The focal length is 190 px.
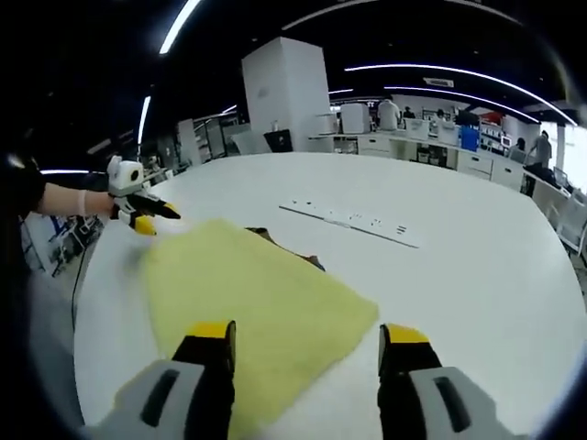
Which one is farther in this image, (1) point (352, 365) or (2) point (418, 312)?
(2) point (418, 312)

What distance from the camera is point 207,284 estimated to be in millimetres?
234

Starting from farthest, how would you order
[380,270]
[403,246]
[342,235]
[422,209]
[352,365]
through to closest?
[422,209]
[342,235]
[403,246]
[380,270]
[352,365]

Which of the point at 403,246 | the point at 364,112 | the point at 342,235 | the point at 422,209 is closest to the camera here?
the point at 403,246

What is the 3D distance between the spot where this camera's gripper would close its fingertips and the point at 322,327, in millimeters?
54

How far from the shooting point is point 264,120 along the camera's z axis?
2645mm

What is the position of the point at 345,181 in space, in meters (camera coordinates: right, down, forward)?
(0.120, -0.152, 0.539)

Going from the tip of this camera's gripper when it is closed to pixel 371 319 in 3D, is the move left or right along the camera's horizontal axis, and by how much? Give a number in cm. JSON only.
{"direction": "right", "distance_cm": 5.4}

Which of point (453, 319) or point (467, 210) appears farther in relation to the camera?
point (467, 210)

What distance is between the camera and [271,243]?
298mm

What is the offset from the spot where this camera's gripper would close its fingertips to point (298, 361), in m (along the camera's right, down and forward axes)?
(-0.016, 0.055, 0.012)

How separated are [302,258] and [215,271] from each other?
128 millimetres

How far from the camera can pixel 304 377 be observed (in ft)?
0.418

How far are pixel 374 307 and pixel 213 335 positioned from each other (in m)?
0.156

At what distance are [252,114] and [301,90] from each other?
0.937 metres

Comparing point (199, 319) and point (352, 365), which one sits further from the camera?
point (199, 319)

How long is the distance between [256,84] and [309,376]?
3.462m

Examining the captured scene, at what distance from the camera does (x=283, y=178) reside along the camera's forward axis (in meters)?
0.641

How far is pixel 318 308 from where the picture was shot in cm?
19.0

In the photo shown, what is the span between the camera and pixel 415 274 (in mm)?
212

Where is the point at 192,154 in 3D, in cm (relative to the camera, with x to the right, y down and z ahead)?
(-333.8, -235.8, 471.7)

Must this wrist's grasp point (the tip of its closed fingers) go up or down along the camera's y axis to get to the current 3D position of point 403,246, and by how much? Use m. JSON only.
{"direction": "up", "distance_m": 0.036}

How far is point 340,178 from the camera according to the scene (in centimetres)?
56.3

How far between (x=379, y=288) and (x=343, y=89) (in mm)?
6421

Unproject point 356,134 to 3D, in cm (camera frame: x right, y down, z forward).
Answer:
(62.6, -118.8, 204.0)

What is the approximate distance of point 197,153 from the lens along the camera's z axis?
4.828 metres

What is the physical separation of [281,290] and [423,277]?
17.6cm
